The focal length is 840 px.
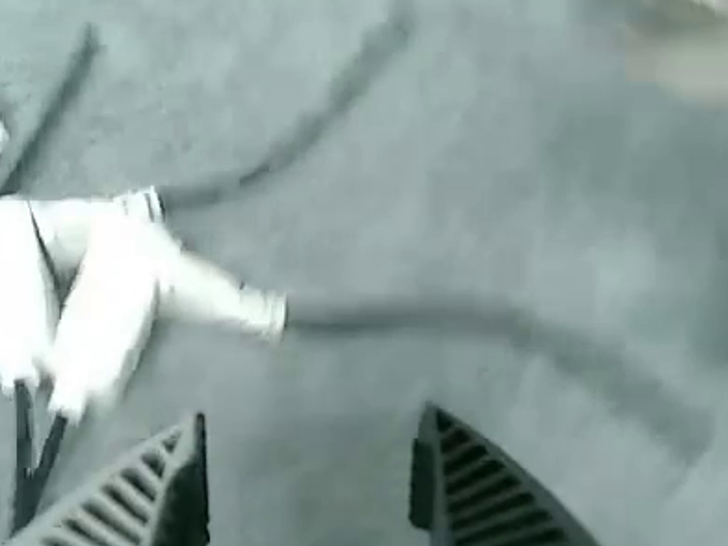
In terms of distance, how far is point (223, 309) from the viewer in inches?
9.66

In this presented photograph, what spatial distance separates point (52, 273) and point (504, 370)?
0.458ft

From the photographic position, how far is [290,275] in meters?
0.266

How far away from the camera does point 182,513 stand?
0.330 ft

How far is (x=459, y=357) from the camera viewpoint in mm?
253

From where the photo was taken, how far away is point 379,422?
24.1cm

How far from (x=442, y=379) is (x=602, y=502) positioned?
0.177 ft

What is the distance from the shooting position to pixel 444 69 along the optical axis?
1.026 ft

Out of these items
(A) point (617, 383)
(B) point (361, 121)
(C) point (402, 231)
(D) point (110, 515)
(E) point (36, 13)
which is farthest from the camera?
(E) point (36, 13)

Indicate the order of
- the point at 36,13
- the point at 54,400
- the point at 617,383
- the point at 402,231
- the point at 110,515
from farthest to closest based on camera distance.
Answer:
the point at 36,13
the point at 402,231
the point at 617,383
the point at 54,400
the point at 110,515

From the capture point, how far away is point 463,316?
0.853ft

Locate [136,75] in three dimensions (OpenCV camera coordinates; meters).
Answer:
(-0.085, -0.074, 0.311)

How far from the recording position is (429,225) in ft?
0.910

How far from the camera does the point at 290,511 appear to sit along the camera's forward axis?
0.744 ft

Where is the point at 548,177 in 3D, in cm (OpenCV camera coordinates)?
(6.2, -3.2, 28.8)

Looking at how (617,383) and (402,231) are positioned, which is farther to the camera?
(402,231)

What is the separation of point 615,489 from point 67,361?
0.153 meters

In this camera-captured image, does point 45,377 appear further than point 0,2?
No

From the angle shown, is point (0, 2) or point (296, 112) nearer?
point (296, 112)

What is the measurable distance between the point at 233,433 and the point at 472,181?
0.118 metres

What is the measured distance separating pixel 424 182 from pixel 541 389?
0.265ft

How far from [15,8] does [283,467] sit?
22.1cm

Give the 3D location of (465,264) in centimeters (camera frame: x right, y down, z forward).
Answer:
(3.2, -0.3, 27.0)
